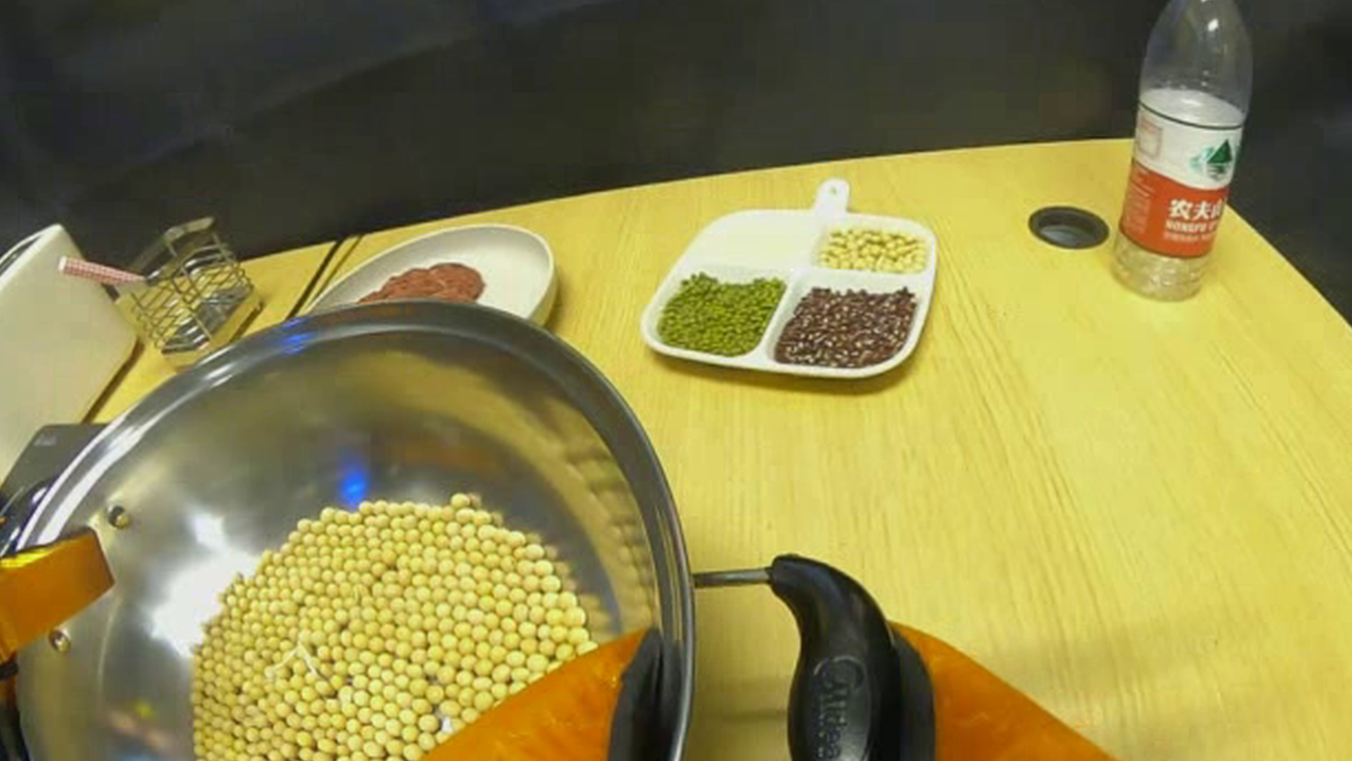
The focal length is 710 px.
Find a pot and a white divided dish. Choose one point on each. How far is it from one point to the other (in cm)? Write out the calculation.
Pot: pixel (411, 402), depth ~ 23.9 cm
White divided dish: pixel (753, 241), depth ~ 46.4 cm
Gap in the image plane ~ 15.9 cm
Depth gap = 46.4 - 23.9 = 22.5 cm
Distance = sqrt(gap in the image plane**2 + depth gap**2) = sqrt(15.9**2 + 22.5**2) = 27.6 cm
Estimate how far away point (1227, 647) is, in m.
0.206
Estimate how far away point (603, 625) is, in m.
0.190
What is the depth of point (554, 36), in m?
0.515
